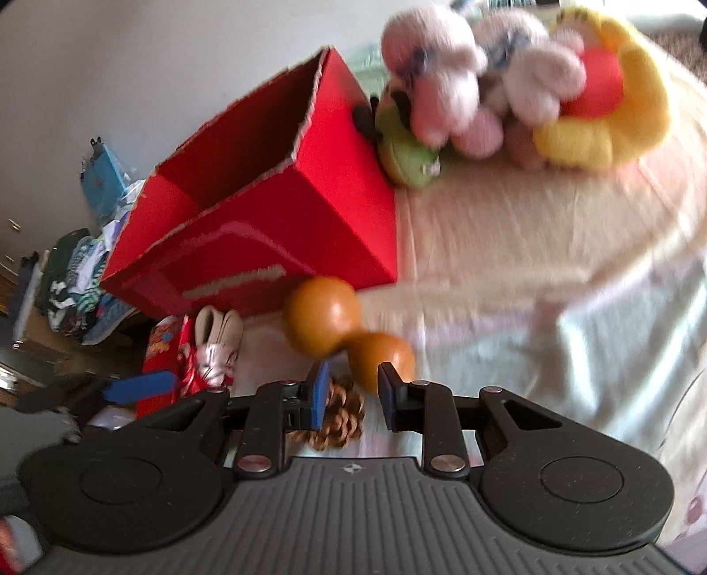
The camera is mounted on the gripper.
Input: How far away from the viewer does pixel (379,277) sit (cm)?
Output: 24.0 cm
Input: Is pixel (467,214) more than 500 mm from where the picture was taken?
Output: no
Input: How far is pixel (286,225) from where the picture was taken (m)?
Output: 0.193 m
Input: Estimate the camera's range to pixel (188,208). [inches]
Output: 16.2 in
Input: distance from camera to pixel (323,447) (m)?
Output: 0.204 m
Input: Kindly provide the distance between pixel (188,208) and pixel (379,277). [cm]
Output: 32.1 cm
